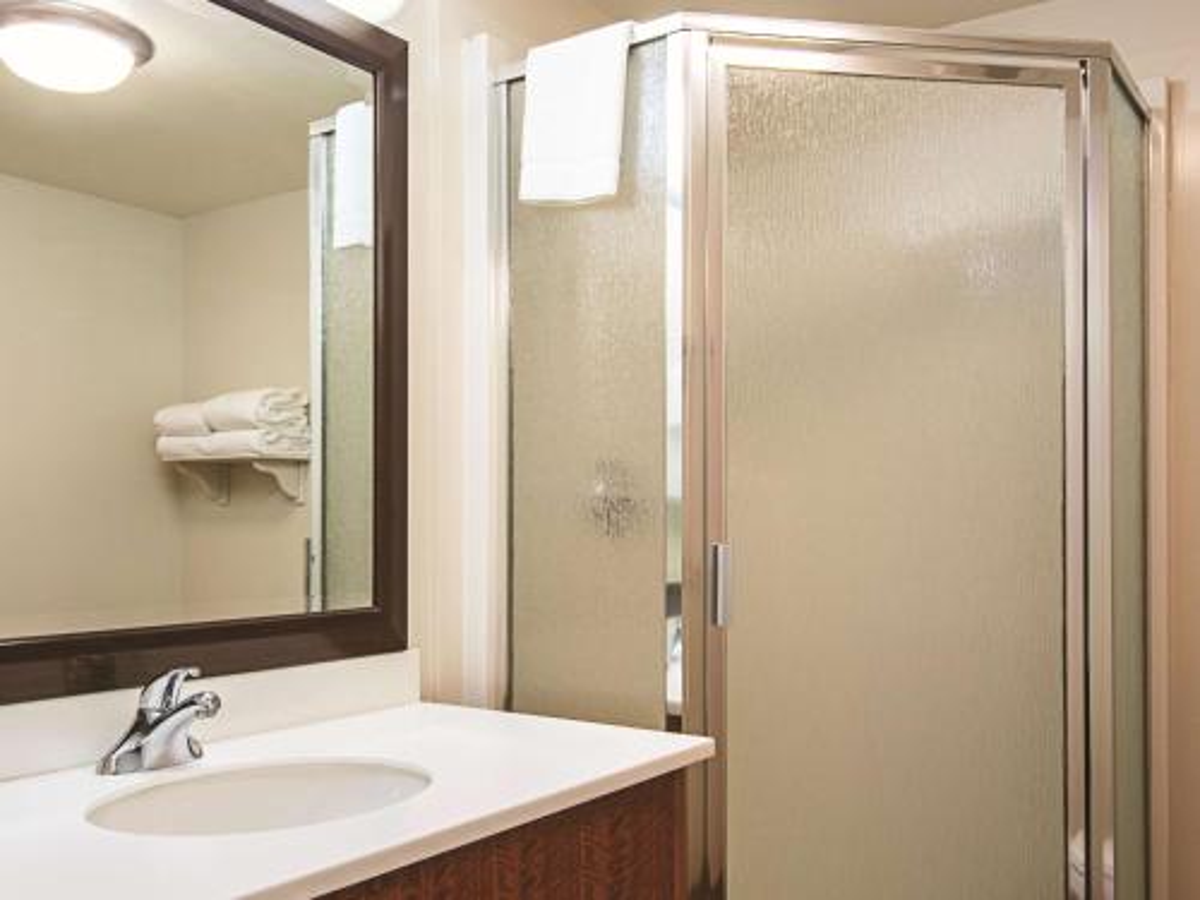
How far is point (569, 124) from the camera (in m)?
1.861
